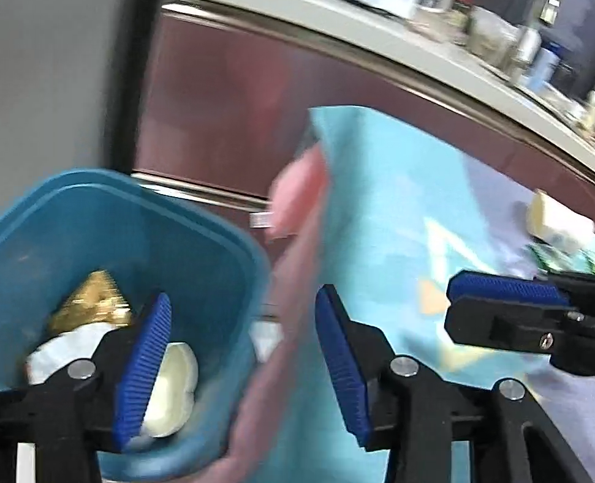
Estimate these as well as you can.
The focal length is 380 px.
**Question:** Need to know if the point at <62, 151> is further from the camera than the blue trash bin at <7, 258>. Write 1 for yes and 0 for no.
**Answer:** 1

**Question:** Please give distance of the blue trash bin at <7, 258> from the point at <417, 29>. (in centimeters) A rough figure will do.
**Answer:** 84 centimeters

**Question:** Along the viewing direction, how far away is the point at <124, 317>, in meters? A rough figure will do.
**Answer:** 0.31 meters

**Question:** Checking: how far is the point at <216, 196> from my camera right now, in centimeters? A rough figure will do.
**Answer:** 67 centimeters

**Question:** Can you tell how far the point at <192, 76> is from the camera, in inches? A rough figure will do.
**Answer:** 20 inches

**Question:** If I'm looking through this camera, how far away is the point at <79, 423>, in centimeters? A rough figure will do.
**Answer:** 6 centimeters

